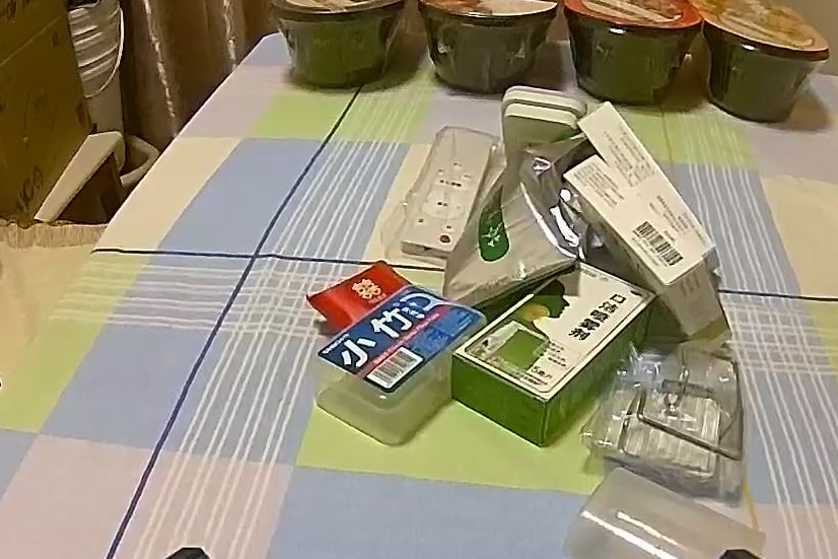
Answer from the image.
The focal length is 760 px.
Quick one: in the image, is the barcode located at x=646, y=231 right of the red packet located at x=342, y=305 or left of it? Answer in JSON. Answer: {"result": "right"}
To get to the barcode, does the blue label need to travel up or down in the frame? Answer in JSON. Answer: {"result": "up"}
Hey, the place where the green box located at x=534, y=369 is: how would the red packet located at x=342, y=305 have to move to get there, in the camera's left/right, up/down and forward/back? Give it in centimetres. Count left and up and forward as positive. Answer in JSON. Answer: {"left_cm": -10.0, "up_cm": -3.5, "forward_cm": -5.4}
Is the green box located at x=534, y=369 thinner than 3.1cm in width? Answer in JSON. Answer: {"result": false}
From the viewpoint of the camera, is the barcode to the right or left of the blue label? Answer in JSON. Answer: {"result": "right"}
